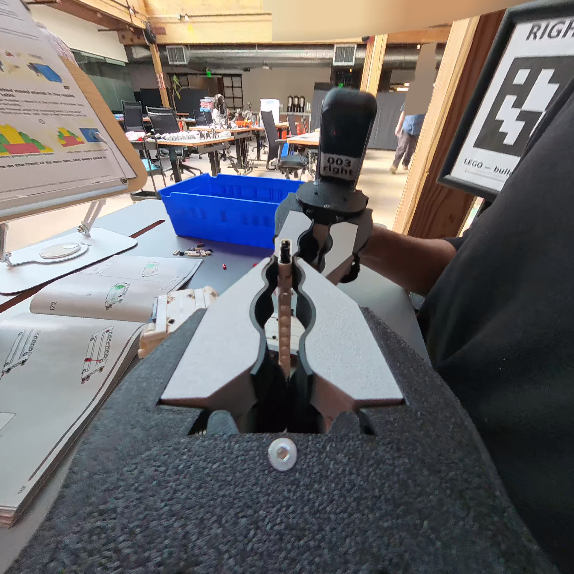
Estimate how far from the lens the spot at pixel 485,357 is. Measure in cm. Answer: 21.1 centimeters.
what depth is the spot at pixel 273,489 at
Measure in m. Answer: 0.045 meters.
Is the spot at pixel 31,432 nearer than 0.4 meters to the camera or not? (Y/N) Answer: Y.
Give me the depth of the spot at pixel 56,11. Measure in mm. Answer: 4977 millimeters.
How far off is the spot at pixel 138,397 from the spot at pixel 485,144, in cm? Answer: 75.1 centimeters.
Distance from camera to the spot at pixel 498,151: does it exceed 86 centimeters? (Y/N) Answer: N.
